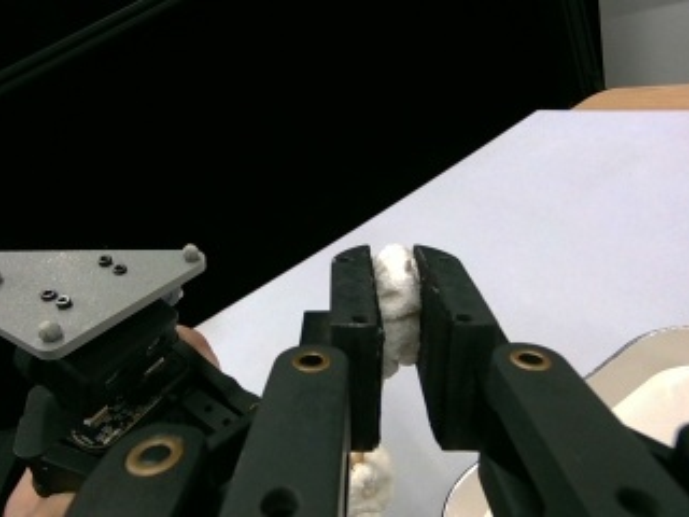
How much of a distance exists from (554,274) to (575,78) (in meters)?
1.02

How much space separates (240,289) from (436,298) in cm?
103.4

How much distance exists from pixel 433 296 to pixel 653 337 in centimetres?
17.2

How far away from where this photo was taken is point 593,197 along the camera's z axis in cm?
36.0

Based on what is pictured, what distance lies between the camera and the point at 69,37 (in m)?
0.85

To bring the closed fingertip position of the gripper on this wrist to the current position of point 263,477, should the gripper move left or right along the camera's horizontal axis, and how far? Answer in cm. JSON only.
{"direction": "left", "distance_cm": 1.9}

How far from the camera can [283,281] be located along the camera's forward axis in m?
0.46

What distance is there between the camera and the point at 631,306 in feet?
0.83

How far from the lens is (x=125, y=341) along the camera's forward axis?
16.1cm

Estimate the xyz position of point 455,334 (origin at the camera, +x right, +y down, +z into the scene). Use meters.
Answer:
(0.019, 0.013, 0.078)

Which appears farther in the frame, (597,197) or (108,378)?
(597,197)

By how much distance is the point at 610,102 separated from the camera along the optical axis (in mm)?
515

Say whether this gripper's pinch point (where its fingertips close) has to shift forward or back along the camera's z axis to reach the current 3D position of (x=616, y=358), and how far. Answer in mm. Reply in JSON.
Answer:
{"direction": "forward", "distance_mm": 95}

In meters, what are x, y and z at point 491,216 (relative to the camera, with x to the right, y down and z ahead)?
(0.129, -0.037, 0.408)

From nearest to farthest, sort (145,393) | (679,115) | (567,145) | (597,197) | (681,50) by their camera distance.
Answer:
(145,393) → (597,197) → (679,115) → (567,145) → (681,50)

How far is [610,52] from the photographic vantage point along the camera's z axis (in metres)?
1.13

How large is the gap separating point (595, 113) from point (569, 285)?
0.945 ft

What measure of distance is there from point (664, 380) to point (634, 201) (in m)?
0.17

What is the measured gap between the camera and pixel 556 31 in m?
1.09

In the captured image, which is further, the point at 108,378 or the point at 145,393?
the point at 145,393

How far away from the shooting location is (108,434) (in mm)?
166

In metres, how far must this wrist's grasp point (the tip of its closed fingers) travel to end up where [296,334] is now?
0.28

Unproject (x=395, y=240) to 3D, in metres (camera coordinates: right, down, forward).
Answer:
(0.049, -0.017, 0.451)

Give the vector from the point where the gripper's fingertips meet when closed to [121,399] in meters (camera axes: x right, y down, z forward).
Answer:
(-0.092, 0.045, 0.059)

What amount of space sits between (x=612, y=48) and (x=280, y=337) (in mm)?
1179

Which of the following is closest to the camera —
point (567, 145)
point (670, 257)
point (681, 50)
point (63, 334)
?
point (63, 334)

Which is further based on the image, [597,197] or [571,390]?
[597,197]
